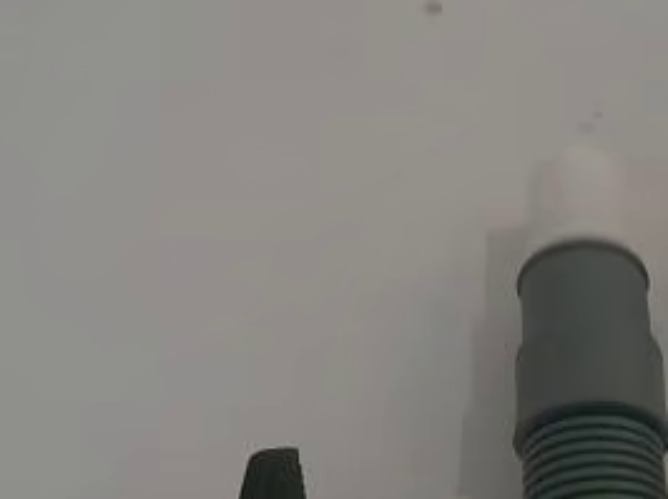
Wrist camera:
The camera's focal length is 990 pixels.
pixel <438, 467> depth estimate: 7.4 inches
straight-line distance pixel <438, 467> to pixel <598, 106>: 4.0 inches
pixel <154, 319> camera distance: 9.1 inches
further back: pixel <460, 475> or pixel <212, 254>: pixel <212, 254>
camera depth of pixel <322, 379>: 8.2 inches
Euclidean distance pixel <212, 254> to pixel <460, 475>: 3.4 inches
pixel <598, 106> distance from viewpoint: 9.3 inches
